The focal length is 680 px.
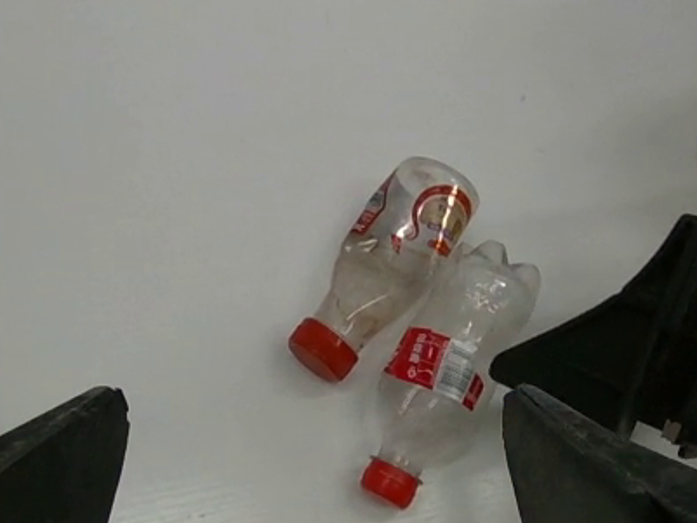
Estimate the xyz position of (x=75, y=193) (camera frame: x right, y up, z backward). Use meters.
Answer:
(-0.178, 0.044, -0.447)

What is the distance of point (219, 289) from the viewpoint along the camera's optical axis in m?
0.43

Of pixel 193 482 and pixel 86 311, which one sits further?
pixel 86 311

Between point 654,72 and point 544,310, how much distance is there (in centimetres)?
25.4

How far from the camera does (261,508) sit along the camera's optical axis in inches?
14.41

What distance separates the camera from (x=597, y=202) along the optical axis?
500 millimetres

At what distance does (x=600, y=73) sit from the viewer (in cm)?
56.3

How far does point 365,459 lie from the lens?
38.7cm

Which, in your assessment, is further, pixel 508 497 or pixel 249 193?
pixel 249 193

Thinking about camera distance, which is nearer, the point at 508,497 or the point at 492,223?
the point at 508,497

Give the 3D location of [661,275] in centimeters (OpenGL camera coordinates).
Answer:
(13.2, -0.6, -28.8)

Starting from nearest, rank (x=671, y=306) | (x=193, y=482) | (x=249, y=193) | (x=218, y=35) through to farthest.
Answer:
(x=671, y=306) < (x=193, y=482) < (x=249, y=193) < (x=218, y=35)

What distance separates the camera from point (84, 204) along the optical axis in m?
0.44

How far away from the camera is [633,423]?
0.932ft

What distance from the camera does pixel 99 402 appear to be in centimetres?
13.3

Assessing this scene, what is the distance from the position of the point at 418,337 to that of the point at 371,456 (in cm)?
7.6

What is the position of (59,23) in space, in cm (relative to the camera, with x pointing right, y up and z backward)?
(-21.5, 17.6, -51.7)

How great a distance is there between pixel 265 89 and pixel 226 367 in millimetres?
217

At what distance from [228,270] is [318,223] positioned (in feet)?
0.23

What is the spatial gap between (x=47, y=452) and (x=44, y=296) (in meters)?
0.33

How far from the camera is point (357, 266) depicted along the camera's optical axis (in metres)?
0.41

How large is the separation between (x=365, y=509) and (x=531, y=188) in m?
0.26

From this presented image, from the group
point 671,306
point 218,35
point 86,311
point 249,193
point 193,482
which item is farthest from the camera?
point 218,35
